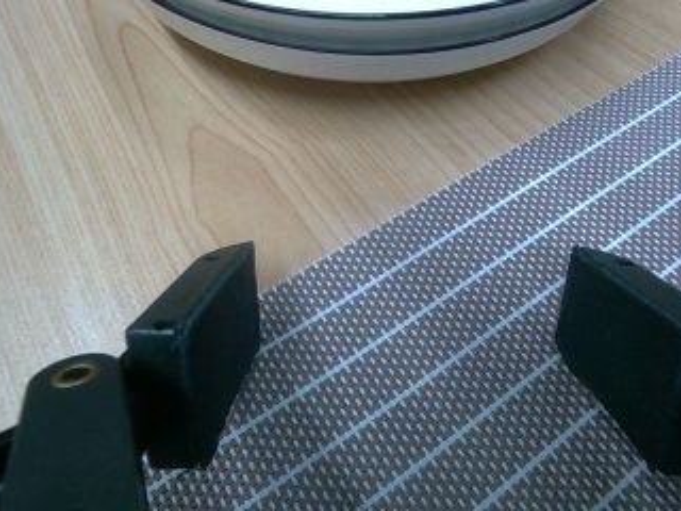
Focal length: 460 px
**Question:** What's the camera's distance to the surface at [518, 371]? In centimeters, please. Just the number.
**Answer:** 10.0

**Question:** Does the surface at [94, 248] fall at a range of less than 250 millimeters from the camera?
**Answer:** yes

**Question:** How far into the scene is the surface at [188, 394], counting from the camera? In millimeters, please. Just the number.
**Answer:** 67

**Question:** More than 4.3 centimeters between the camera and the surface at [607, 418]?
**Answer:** yes

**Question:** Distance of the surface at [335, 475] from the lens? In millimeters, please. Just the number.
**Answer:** 92

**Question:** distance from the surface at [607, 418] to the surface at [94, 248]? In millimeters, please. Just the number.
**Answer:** 127

